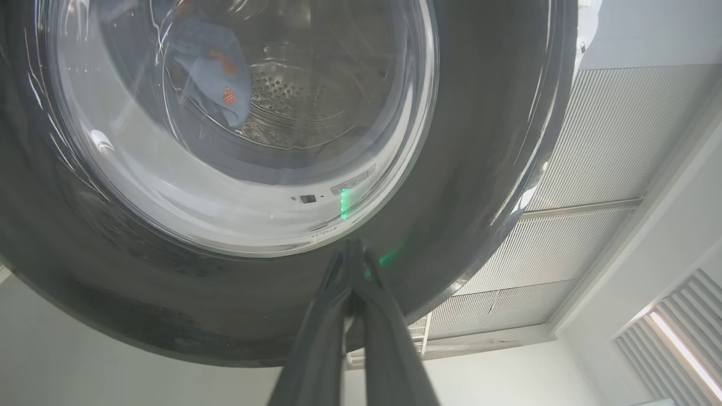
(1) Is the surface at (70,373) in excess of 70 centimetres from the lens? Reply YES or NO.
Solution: NO
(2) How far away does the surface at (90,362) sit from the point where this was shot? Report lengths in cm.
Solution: 43.6 centimetres
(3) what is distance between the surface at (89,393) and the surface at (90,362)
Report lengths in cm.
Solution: 4.9 centimetres
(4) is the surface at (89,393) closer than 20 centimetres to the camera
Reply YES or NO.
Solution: NO
